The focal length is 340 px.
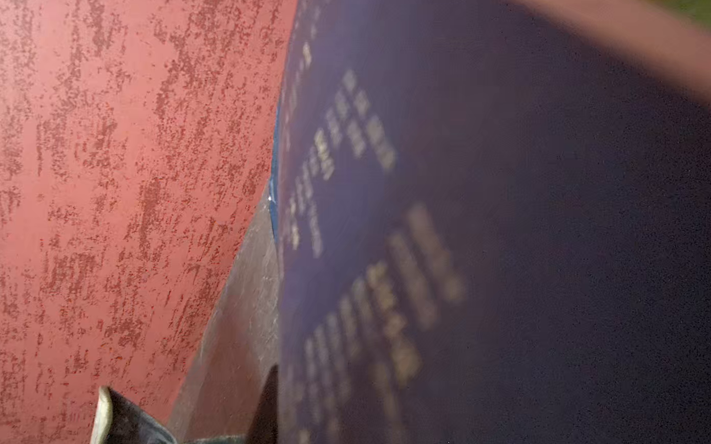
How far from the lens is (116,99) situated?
303 mm

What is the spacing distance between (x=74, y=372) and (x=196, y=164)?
1.352 ft

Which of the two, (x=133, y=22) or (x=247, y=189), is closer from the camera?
(x=133, y=22)

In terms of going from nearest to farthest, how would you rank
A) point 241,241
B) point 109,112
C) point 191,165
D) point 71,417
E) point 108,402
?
1. point 108,402
2. point 109,112
3. point 191,165
4. point 241,241
5. point 71,417

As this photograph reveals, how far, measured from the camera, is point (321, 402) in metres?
0.067

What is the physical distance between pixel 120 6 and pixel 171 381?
0.597 metres

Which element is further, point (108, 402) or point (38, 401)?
point (38, 401)

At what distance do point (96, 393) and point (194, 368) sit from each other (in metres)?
0.187

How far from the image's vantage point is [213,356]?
48.9 centimetres

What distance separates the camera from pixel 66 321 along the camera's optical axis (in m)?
0.440

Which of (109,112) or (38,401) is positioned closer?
(109,112)

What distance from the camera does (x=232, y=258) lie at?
0.498 metres

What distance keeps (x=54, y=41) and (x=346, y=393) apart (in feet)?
1.218

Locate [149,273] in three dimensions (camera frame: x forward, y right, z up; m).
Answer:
(0.449, -0.289, -0.067)

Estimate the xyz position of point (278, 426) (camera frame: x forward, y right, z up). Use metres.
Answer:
(0.073, -0.017, -0.039)

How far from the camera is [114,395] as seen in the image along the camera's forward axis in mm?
256

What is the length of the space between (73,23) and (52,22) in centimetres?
1.6

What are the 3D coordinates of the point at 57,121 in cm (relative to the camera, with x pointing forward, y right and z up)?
(29.1, -29.5, 9.3)

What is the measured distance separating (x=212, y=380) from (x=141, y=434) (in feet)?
0.777

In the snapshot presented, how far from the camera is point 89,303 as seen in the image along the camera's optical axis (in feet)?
1.439

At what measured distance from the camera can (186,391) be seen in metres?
0.600

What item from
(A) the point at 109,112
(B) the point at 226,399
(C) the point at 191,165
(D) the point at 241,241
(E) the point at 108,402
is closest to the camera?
(E) the point at 108,402

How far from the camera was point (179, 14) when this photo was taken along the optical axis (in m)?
0.286
